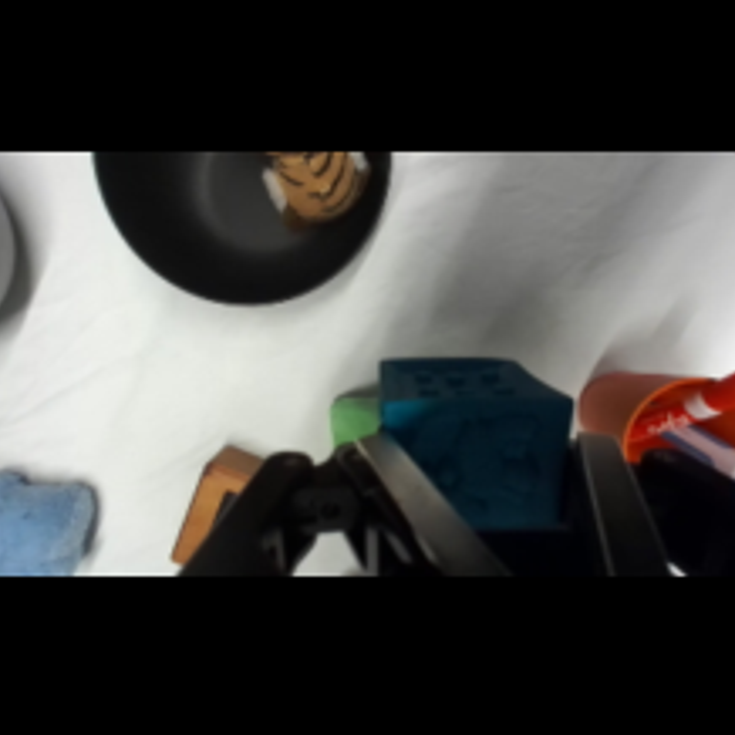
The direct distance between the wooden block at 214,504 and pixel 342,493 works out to 9.2 inches.
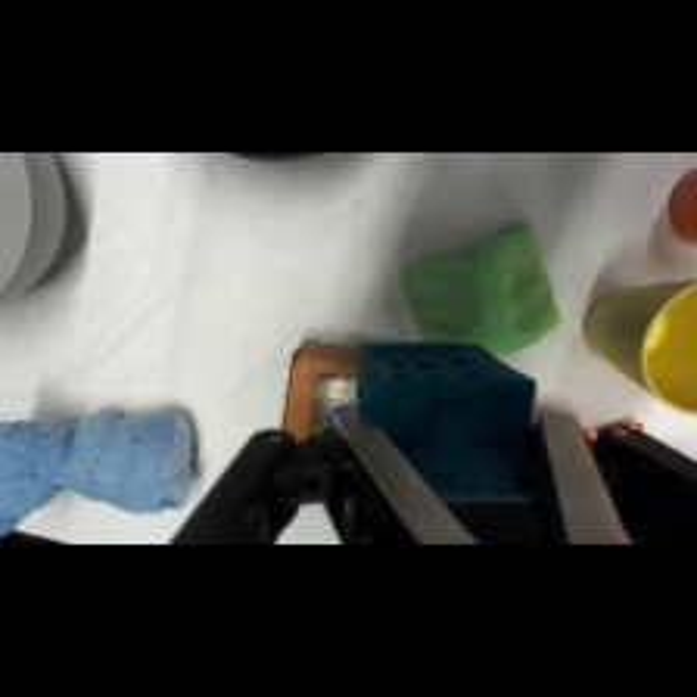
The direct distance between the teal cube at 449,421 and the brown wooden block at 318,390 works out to 6.4 inches.
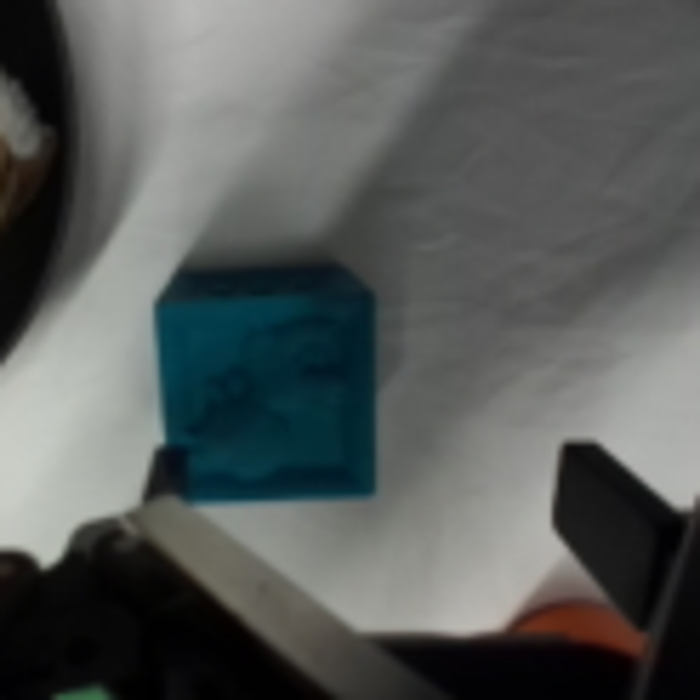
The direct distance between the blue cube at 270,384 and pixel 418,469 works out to 3.3 inches.
